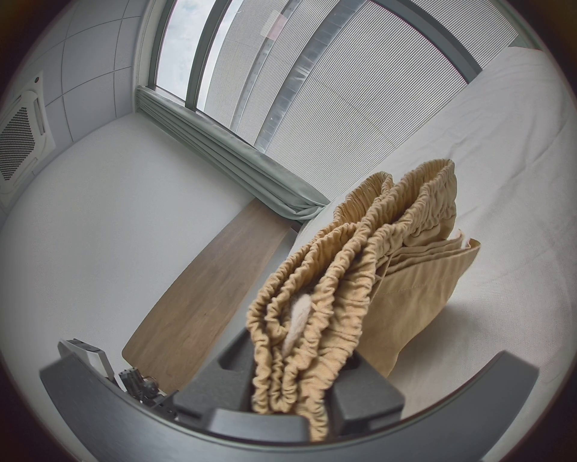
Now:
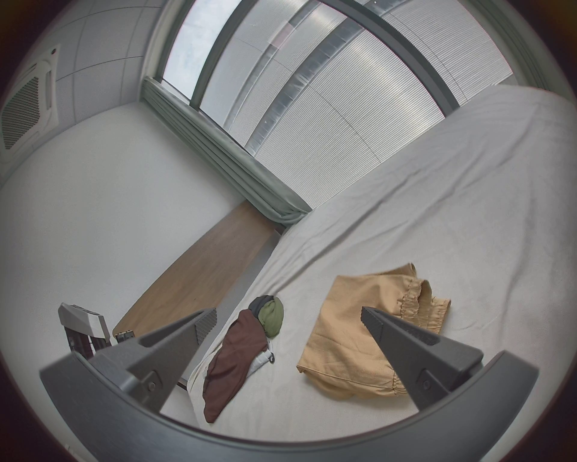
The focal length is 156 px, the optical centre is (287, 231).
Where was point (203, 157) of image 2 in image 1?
[206, 158]
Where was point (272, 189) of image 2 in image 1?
[283, 183]
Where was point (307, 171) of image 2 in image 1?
[320, 158]
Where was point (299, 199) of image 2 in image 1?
[314, 192]
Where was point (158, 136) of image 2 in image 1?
[157, 143]
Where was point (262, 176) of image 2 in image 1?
[270, 169]
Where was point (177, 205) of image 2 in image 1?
[181, 212]
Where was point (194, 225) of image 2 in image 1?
[200, 231]
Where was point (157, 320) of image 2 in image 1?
[166, 338]
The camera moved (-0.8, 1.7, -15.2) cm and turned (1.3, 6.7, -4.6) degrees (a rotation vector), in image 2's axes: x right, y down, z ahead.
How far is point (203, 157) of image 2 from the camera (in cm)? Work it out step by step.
Match in image 1: (206, 158)
Lens distortion: too large to triangulate
Depth ≈ 132.6 cm
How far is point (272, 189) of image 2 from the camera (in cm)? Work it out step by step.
Match in image 1: (283, 183)
Lens distortion: small
With the camera's turn undone = (283, 183) rotated by (-1.3, -6.7, 4.6) degrees = (268, 186)
Disparity in x = 268 − 272 = -4 px, too small to triangulate
Depth ≈ 127.4 cm
